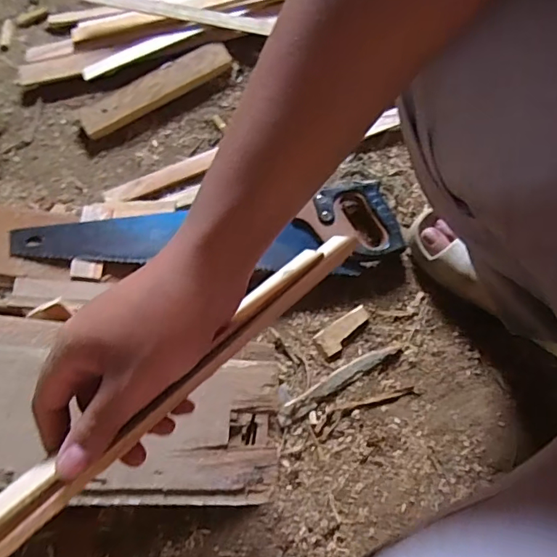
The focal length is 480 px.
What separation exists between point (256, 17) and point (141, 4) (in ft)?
0.59

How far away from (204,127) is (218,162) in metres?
0.53

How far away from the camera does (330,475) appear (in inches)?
24.46

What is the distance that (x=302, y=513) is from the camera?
24.10 inches

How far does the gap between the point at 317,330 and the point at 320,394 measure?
0.08m

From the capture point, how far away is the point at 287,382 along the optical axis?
2.130ft

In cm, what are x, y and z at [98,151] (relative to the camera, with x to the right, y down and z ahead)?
(-27.8, -19.8, 74.2)

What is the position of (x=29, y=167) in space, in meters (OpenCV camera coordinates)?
(-0.379, -0.169, 0.734)

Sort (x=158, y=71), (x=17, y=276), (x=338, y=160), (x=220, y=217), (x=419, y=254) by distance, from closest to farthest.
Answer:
(x=220, y=217) → (x=338, y=160) → (x=17, y=276) → (x=419, y=254) → (x=158, y=71)

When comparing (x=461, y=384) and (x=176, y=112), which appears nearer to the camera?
(x=461, y=384)

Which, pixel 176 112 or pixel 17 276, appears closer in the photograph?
pixel 17 276

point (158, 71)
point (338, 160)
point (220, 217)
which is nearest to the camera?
point (220, 217)

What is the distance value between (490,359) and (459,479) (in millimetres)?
159

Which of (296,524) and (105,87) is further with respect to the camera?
(105,87)

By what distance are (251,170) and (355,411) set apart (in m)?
0.46

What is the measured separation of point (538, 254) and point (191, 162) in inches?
20.55

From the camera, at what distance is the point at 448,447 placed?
63.5cm

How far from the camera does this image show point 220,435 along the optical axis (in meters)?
0.48

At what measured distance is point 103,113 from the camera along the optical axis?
0.73 meters

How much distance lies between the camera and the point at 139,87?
74.5 centimetres

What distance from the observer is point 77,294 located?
608 millimetres

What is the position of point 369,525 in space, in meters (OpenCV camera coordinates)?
(0.112, 0.301, 0.604)

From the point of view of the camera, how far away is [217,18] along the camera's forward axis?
755mm
